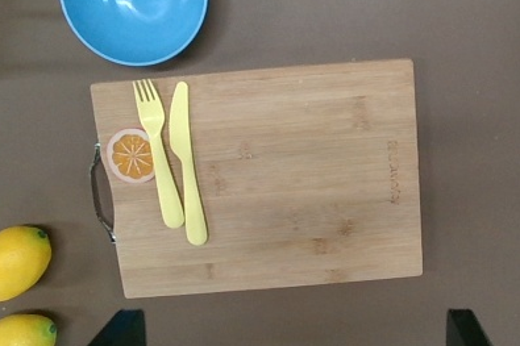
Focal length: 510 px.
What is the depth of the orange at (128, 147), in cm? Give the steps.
Actual span ≈ 5.7 cm
Endpoints: (126, 129), (132, 182)
Span in the image = sqrt((132 - 126)^2 + (182 - 129)^2) = 53 px
Distance = focal length * actual span / span in the image = 510 * 5.7 / 53 = 54.8 cm
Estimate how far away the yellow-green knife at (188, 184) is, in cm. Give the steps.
Actual span ≈ 16.6 cm
Endpoints: (176, 89), (196, 244)
Span in the image = sqrt((196 - 176)^2 + (244 - 89)^2) = 156 px
Distance = focal length * actual span / span in the image = 510 * 16.6 / 156 = 54.3 cm
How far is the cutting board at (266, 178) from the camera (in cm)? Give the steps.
Actual span ≈ 32.2 cm
Endpoints: (111, 190), (416, 167)
Span in the image = sqrt((416 - 111)^2 + (190 - 167)^2) = 306 px
Distance = focal length * actual span / span in the image = 510 * 32.2 / 306 = 53.7 cm
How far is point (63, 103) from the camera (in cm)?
53.2
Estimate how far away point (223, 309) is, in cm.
57.7
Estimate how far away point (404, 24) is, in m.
0.527
